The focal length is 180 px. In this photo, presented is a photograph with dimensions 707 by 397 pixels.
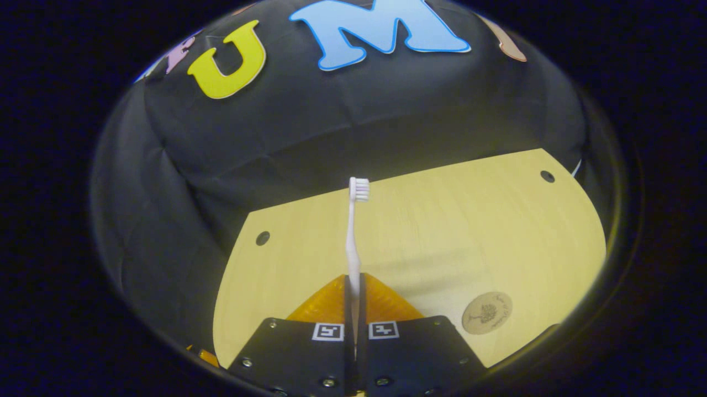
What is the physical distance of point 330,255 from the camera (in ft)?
1.145

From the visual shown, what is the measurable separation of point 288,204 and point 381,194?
0.947 feet

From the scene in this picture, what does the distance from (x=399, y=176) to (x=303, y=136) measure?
0.919ft

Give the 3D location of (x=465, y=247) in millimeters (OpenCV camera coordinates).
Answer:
(201, 91, 268)

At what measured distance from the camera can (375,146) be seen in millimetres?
416

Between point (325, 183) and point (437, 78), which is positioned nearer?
point (437, 78)

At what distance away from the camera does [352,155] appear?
0.441m

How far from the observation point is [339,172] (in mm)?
484

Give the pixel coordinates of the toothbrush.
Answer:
(352,237)

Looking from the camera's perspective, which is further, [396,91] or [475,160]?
[475,160]

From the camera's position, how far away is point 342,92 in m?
0.316

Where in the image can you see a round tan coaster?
(486, 312)

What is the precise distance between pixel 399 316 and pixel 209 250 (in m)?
1.101

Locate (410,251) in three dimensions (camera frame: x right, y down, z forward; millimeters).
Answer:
(103, 101, 304)

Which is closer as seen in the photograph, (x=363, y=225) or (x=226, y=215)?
(x=363, y=225)

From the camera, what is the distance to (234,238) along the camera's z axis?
75.8 cm

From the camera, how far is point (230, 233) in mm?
733

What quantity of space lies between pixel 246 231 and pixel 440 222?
0.555m

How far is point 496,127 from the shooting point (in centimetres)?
32.2
